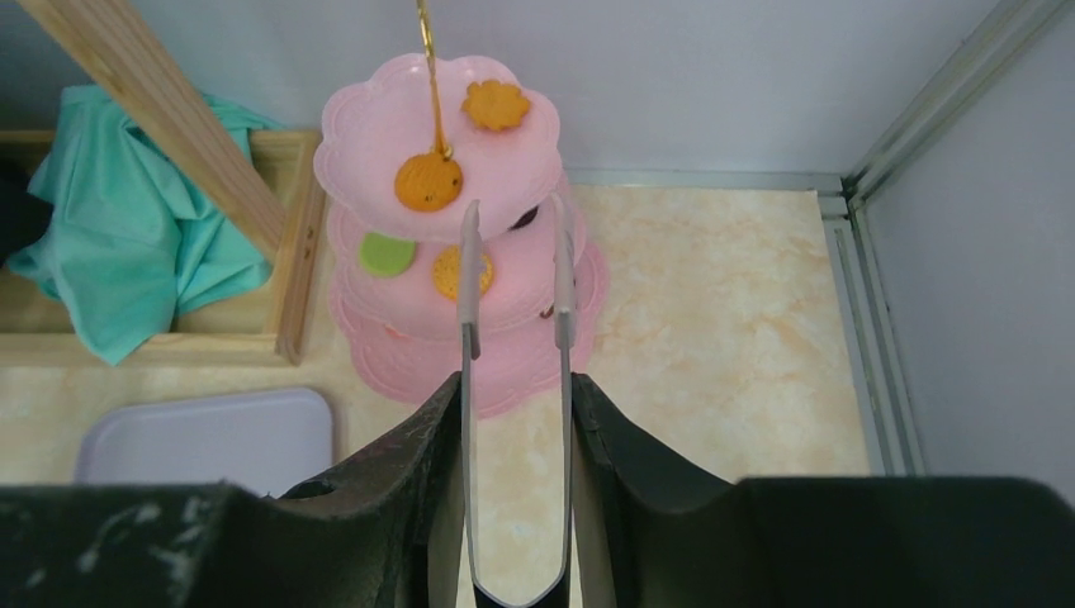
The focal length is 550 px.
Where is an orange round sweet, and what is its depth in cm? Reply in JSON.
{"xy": [431, 174], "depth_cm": 33.8}
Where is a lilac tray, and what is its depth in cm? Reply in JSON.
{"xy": [251, 437], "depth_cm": 48.7}
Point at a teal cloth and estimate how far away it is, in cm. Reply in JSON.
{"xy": [140, 256], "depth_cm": 48.6}
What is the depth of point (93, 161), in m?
0.47
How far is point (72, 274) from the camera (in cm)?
45.4
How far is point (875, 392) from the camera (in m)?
0.52
